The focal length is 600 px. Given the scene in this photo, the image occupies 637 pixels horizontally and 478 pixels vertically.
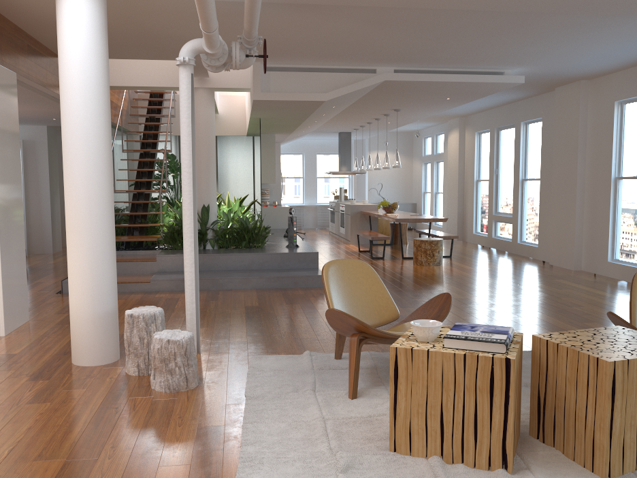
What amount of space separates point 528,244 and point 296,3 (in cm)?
723

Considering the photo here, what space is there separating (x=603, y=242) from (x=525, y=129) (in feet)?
10.1

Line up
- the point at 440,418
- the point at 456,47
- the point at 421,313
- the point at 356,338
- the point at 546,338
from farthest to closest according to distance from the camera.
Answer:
1. the point at 456,47
2. the point at 421,313
3. the point at 356,338
4. the point at 546,338
5. the point at 440,418

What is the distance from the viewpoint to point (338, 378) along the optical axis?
392 centimetres

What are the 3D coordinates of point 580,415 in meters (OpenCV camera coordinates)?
(1.17, 0.79, 2.68)

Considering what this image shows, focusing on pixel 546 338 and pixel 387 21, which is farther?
pixel 387 21

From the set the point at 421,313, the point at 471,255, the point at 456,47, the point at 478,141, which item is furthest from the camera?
the point at 478,141

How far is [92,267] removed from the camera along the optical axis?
164 inches

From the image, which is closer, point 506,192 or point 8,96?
point 8,96

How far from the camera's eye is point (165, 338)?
3674mm

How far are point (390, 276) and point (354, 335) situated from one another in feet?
15.6

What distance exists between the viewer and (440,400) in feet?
8.85

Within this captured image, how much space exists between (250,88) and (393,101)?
233 centimetres

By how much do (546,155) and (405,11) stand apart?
18.1ft

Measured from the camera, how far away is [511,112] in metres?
11.0

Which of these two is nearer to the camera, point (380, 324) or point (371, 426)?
point (371, 426)

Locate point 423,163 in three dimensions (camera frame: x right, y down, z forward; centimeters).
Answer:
(283, -204, 1627)

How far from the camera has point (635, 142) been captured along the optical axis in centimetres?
775

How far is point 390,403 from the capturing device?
279cm

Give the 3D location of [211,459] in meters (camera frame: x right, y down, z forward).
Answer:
(-0.49, 1.02, 2.78)

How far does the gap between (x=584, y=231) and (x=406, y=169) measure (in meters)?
8.73

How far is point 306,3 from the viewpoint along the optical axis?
15.1ft

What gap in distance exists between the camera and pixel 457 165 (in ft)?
43.7
